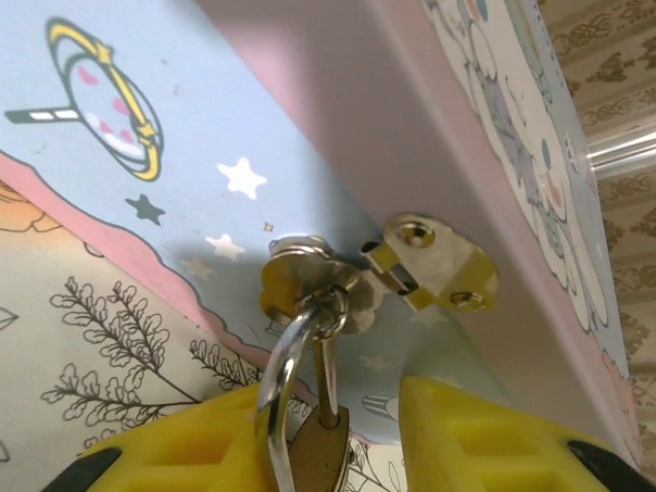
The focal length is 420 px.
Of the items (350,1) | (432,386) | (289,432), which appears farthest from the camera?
(289,432)

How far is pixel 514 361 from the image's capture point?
6.9cm

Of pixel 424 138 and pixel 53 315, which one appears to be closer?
pixel 424 138

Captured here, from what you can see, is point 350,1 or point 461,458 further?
point 461,458

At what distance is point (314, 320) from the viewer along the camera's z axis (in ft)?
0.231

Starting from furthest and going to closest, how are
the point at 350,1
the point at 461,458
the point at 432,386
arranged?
the point at 432,386, the point at 461,458, the point at 350,1

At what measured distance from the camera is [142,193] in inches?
2.67

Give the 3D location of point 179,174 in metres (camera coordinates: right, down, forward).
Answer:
(-0.022, -0.010, 0.062)

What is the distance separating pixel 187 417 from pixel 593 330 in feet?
0.255

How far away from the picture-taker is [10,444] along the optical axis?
6.9 cm

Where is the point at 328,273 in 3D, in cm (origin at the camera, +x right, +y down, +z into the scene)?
(0.0, 0.4, 6.6)

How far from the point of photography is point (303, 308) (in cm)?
7.2

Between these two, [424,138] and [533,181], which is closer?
[424,138]

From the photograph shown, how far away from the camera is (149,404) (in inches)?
3.43

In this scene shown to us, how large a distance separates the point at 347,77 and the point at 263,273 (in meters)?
0.038

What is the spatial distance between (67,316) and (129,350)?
14 mm

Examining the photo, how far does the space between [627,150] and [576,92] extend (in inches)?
5.40

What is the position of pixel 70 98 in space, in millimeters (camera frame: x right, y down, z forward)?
(-35, -20, 57)

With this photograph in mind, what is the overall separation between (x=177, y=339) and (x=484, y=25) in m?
0.086

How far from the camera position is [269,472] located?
7.5 centimetres

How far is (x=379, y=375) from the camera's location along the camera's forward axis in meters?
0.092

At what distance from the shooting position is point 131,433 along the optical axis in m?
0.070

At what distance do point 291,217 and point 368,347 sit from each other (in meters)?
0.035
